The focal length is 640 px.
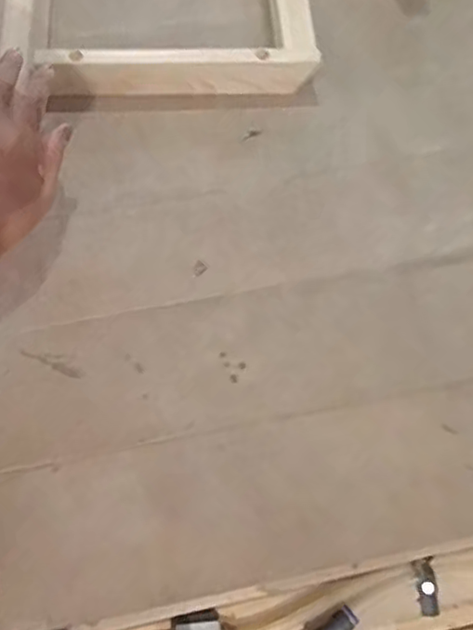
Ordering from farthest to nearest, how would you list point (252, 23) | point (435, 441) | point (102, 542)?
point (252, 23) > point (435, 441) > point (102, 542)

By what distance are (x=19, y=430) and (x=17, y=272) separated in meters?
0.150

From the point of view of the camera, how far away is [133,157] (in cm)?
64.3

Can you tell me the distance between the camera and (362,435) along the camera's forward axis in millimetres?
541

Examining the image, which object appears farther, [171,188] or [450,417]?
[171,188]

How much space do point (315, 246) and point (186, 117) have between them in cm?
20.2

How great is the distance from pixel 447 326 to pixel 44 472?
0.366m

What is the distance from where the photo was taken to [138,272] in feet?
1.929

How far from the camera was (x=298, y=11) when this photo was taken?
0.705 m

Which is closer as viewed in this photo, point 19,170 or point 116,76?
point 19,170

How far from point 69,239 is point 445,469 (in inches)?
15.03

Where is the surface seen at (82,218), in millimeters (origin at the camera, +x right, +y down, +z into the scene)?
(-151, -94, 609)

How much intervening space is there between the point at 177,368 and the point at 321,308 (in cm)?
14.1

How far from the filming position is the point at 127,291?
1.896 feet

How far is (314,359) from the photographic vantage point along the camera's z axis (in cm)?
56.7

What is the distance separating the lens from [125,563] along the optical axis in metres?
0.474

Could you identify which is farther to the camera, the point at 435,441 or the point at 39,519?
the point at 435,441

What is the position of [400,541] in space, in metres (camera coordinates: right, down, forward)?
(0.122, 0.171, 0.509)

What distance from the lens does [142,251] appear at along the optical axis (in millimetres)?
599

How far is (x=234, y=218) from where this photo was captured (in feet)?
2.048

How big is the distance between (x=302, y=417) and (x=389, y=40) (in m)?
0.467

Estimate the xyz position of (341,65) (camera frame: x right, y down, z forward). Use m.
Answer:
(0.115, -0.279, 0.725)

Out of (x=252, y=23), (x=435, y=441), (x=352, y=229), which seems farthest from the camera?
(x=252, y=23)
